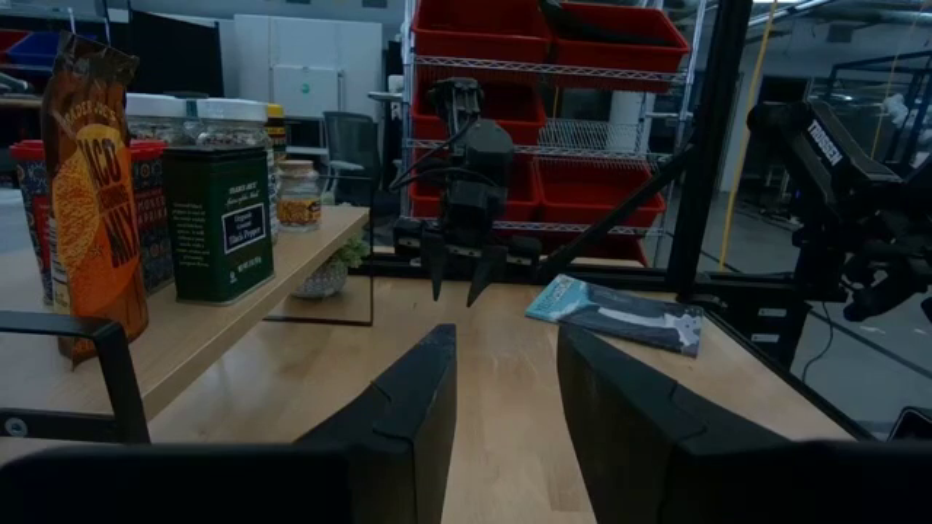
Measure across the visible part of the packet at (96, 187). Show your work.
Actual size ≈ 3.1 cm
Endpoints: (49, 189), (132, 186)
Size in the image = √((132 − 49)² + (189 − 186)²) = 83 px
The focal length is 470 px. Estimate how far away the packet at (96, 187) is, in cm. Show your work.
Depth = focal length × actual size / size in the image = 470 × 3.1 / 83 = 17.6 cm
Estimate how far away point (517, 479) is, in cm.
33.6
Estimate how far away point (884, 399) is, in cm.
202.8
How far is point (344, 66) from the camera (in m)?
4.518
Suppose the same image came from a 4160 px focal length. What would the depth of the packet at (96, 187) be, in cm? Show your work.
Depth = focal length × actual size / size in the image = 4160 × 3.1 / 83 = 155.4 cm
